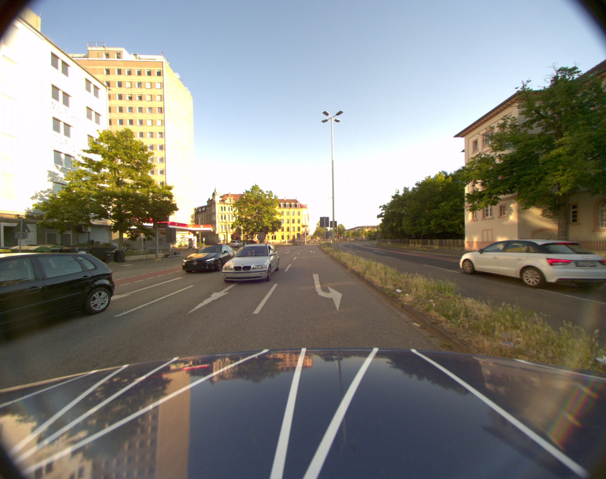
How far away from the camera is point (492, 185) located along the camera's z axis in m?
15.6

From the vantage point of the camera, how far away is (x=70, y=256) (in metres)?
13.5

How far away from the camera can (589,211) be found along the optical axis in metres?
15.7

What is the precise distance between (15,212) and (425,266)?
1122 inches

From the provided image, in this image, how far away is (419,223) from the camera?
31.1m

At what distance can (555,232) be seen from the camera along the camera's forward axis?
17284 millimetres

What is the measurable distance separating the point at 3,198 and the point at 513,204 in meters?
38.8

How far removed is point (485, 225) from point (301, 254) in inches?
725

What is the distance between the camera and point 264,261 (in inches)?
327

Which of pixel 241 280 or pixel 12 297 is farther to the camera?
pixel 241 280

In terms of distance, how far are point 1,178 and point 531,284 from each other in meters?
29.7

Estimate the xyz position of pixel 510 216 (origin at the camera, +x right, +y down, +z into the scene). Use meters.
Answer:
(17.43, -2.16, 17.98)

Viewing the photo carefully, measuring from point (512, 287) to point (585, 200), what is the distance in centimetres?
1747

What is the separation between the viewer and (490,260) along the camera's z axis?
765 cm

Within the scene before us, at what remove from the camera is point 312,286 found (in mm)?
7550

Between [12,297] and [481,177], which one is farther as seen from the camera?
[481,177]

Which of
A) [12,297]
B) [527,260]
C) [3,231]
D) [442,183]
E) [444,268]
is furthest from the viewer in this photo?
[442,183]

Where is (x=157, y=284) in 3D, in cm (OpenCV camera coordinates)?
(-610, 178, 888)

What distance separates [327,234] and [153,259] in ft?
146

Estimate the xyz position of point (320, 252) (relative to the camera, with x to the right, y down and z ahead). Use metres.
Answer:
(2.04, 1.25, 26.11)

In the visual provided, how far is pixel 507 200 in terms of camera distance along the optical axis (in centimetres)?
1823

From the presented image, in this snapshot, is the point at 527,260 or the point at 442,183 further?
the point at 442,183

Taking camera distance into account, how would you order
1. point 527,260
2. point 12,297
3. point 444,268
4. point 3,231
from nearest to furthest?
point 12,297 < point 527,260 < point 444,268 < point 3,231
